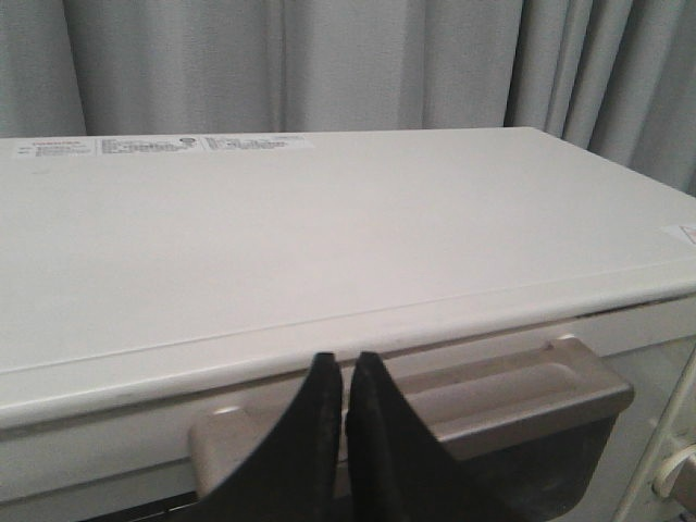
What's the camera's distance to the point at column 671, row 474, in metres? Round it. 0.27 m
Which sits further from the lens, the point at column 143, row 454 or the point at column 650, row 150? The point at column 650, row 150
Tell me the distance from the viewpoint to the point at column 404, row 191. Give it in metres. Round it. 0.26 m
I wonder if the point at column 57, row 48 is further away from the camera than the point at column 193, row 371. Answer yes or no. Yes
